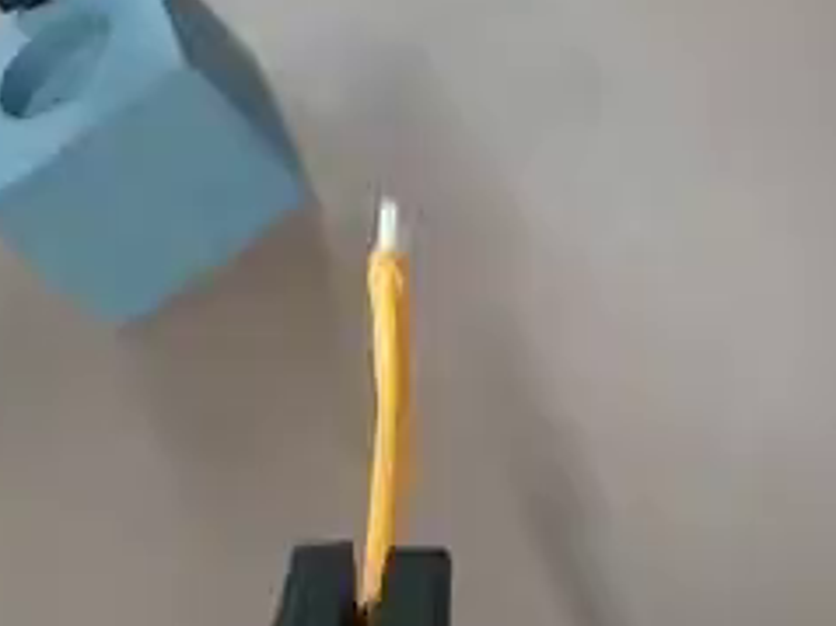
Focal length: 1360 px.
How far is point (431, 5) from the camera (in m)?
0.519
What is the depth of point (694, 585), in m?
0.328
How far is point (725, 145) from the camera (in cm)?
40.8
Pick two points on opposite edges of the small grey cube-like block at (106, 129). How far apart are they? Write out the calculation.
Actual size: about 11.3 cm
Opposite edges: (24, 16), (209, 271)
Size in the image = sqrt((209 - 24)^2 + (271 - 16)^2) = 315 px
